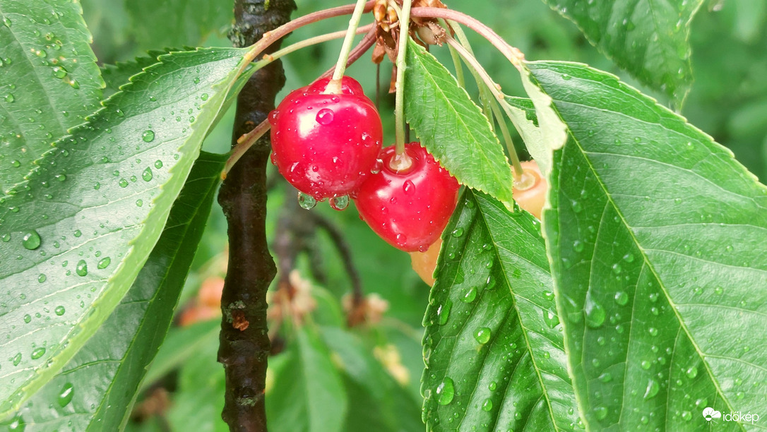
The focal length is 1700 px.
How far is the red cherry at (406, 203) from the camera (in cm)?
31.6
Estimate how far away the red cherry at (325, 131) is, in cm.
30.6
